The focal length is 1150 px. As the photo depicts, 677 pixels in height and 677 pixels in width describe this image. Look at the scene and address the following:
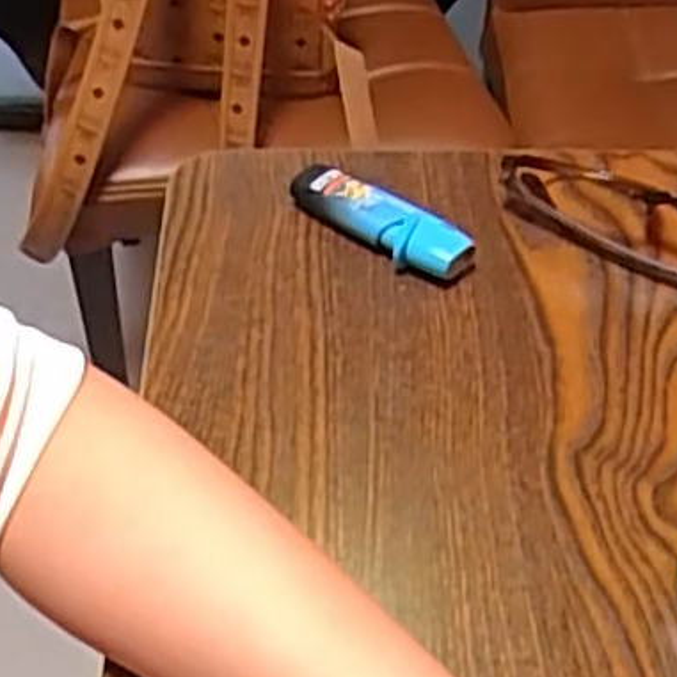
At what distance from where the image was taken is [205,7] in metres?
1.083

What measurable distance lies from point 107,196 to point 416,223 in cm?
65.4

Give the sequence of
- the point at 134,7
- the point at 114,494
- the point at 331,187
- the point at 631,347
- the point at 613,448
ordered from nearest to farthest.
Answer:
the point at 114,494, the point at 613,448, the point at 631,347, the point at 331,187, the point at 134,7

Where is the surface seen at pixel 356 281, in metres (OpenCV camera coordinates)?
(0.007, -0.022, 0.455)

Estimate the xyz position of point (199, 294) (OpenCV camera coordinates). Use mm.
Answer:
(-53, -17, 448)

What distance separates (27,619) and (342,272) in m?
0.926

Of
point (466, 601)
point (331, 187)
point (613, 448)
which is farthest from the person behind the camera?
point (331, 187)

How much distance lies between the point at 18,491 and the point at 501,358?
183 millimetres

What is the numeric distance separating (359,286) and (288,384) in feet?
0.202

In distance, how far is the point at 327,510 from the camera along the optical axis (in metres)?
0.369

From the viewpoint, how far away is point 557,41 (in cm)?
123.5

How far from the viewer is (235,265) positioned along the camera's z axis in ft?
1.513

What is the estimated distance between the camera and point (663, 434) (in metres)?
0.394

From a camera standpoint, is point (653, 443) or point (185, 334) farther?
point (185, 334)

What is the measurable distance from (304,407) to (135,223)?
72.6 centimetres

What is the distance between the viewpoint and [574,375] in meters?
0.415

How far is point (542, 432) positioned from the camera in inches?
15.45

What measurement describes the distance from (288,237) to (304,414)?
10.5 cm

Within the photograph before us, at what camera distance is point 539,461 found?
38.4 cm

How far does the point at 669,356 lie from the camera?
1.393 feet

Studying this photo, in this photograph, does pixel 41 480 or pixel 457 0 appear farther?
pixel 457 0

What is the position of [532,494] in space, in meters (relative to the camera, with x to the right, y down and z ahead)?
(0.064, 0.051, 0.373)

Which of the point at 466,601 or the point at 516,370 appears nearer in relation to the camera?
the point at 466,601
